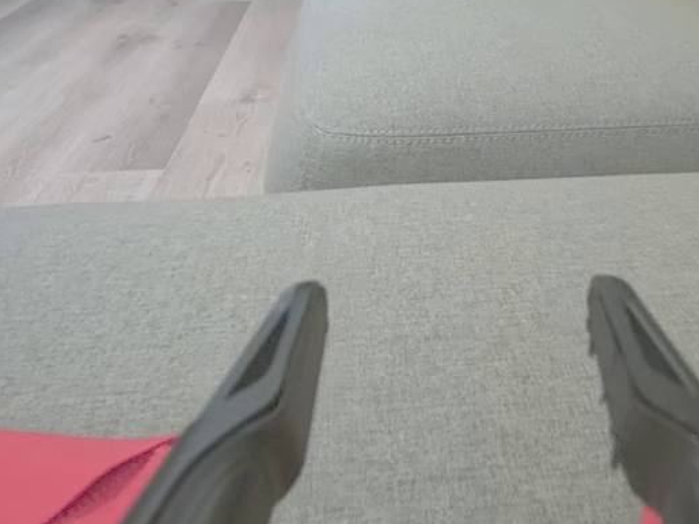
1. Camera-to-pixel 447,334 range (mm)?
251
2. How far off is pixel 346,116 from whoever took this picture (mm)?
546
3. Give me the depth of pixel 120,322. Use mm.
282
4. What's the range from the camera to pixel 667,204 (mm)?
331
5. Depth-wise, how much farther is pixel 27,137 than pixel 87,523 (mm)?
1188
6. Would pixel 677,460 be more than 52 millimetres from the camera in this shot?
Yes.
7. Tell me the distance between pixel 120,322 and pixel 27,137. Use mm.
1242
